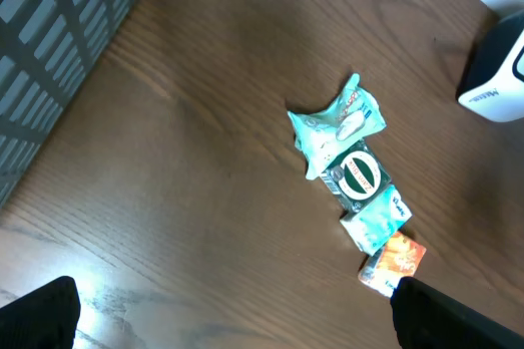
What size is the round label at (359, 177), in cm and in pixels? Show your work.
True size ≈ 5.7 cm
Opposite edges: (359, 150), (359, 200)
Apparent size = 200 - 150 = 50 px
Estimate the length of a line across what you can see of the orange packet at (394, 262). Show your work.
True size ≈ 7.6 cm
Opposite edges: (370, 286), (415, 242)
Apparent size = sqrt((415 - 370)^2 + (286 - 242)^2) = 63 px
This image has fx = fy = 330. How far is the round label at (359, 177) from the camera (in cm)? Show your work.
Depth = focal length * true size / apparent size = 330 * 5.7 / 50 = 37.6 cm
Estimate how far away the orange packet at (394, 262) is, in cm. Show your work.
Depth = focal length * true size / apparent size = 330 * 7.6 / 63 = 39.8 cm
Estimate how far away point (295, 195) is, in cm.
38.2
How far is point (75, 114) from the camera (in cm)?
32.6
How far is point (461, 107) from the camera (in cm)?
44.0
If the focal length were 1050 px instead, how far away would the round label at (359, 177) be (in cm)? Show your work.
Depth = focal length * true size / apparent size = 1050 * 5.7 / 50 = 119.7 cm
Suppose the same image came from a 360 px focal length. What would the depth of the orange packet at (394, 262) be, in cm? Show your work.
Depth = focal length * true size / apparent size = 360 * 7.6 / 63 = 43.4 cm
